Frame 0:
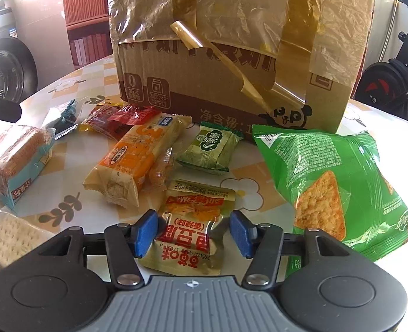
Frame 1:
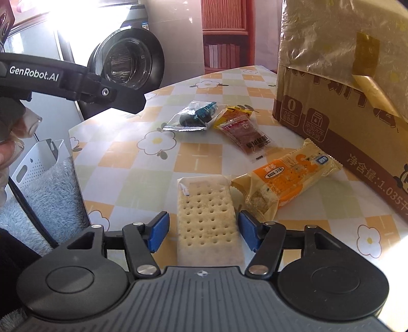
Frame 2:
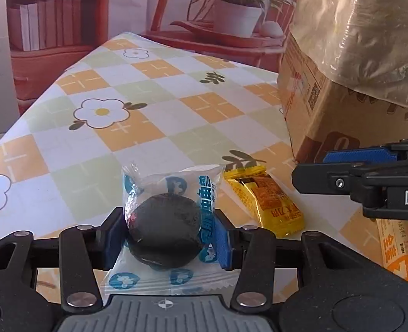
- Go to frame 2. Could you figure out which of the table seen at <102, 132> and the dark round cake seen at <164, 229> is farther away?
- Given the table seen at <102, 132> and the dark round cake seen at <164, 229>, the farther one from the lens is the table.
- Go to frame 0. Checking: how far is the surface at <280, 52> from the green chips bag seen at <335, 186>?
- The real-world distance between the surface at <280, 52> and the green chips bag seen at <335, 186> is approximately 112 mm.
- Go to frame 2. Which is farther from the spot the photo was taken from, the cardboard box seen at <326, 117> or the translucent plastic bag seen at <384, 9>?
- Comparing the translucent plastic bag seen at <384, 9> and the cardboard box seen at <326, 117>, the more distant object is the cardboard box.
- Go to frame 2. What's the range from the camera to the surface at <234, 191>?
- Seen from the camera, the surface at <234, 191> lies at a depth of 230 mm.
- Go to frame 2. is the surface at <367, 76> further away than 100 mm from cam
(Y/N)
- Y
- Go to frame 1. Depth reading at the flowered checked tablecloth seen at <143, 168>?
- The z-distance from the camera to the flowered checked tablecloth seen at <143, 168> is 222 mm.
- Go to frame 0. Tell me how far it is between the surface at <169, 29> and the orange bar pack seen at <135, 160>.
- In the real scene, the surface at <169, 29> and the orange bar pack seen at <135, 160> are separated by 138 mm, point to point.
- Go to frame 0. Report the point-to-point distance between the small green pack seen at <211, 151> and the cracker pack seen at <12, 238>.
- The distance of the small green pack seen at <211, 151> from the cracker pack seen at <12, 238> is about 195 mm.
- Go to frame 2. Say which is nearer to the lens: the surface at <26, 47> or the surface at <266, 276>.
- Of the surface at <26, 47> and the surface at <266, 276>, the camera is closer to the surface at <266, 276>.
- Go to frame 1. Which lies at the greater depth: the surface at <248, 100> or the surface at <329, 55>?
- Of the surface at <248, 100> and the surface at <329, 55>, the more distant from the viewpoint is the surface at <248, 100>.
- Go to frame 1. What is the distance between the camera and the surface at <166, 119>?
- The surface at <166, 119> lies at roughly 303 mm from the camera.
